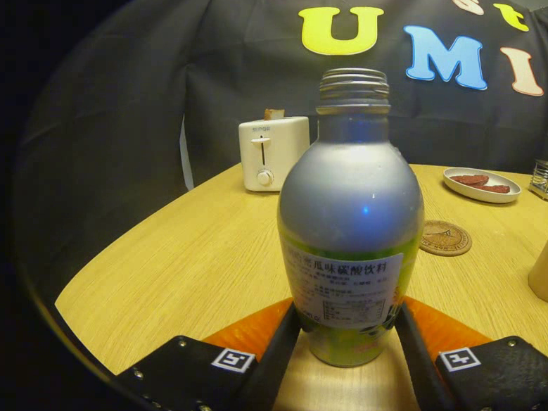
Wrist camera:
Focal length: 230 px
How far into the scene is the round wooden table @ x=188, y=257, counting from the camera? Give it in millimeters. Roughly 275 millimeters.
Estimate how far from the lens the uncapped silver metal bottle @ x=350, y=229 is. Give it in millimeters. Somewhere near 70 millimeters.
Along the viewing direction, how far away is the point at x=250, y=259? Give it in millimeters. I'd estimate 256 millimeters.
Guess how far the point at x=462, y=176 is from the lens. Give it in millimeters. The camera is 399 millimeters from the point at x=462, y=176.
